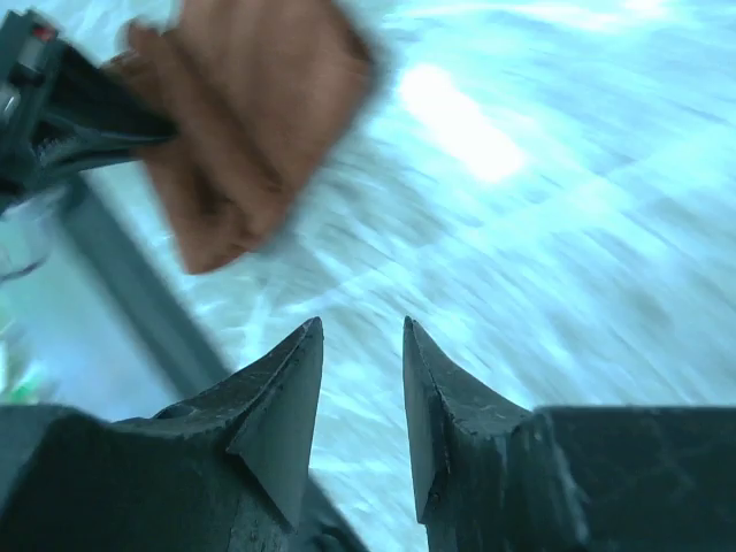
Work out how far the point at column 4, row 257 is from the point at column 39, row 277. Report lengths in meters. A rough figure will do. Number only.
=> 0.12
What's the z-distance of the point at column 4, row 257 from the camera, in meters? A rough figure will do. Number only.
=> 0.67
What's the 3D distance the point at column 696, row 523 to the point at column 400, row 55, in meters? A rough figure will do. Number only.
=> 0.23
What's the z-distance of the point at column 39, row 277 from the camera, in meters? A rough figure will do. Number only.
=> 0.61
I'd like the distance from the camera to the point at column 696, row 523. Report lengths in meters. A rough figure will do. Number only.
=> 0.03
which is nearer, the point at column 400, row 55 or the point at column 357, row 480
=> point at column 400, row 55
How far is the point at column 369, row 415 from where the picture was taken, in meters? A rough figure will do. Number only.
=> 0.31
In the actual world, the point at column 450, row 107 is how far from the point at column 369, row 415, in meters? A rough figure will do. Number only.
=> 0.21
